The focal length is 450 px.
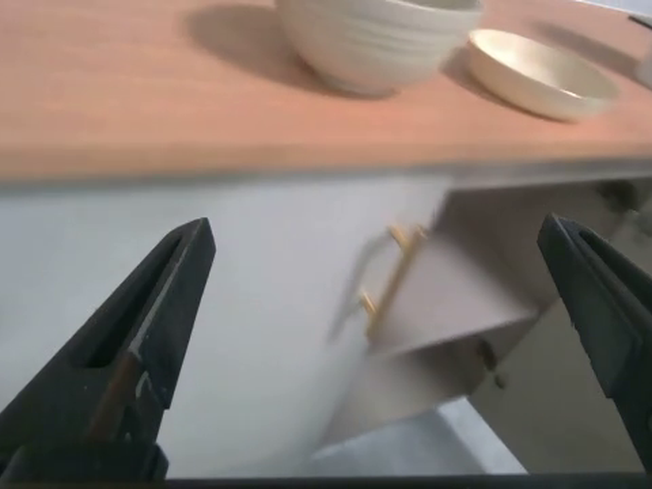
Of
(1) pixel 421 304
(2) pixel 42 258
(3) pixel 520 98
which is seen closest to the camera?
(2) pixel 42 258

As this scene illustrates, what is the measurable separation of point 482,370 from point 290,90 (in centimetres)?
75.0

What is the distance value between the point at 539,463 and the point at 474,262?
387 mm

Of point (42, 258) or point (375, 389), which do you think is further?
point (375, 389)

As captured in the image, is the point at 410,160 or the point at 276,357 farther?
the point at 276,357

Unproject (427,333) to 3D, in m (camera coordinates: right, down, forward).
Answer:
(0.151, 0.132, 0.649)

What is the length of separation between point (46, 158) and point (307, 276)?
0.663ft

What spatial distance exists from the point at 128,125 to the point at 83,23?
0.441 ft

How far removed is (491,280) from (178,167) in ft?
2.207

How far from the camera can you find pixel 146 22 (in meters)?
0.314

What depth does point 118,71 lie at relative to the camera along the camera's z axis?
243 millimetres

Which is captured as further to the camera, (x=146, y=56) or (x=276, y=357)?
(x=276, y=357)

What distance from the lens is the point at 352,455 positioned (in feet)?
2.929

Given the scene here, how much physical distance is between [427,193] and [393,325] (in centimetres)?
35.3

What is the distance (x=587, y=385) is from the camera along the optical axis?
2.195 ft

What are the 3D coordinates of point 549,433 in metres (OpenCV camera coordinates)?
(0.392, 0.332, 0.746)

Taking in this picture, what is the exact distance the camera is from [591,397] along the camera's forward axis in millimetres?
666

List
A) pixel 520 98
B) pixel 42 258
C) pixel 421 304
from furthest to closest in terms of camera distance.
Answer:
pixel 421 304, pixel 520 98, pixel 42 258

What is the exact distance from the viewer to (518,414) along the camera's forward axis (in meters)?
0.798

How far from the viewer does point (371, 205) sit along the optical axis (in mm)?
312

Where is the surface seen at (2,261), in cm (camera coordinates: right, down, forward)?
(-15.9, 0.8, 22.3)

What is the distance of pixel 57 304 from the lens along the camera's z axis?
0.260 metres

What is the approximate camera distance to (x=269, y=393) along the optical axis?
48.9cm
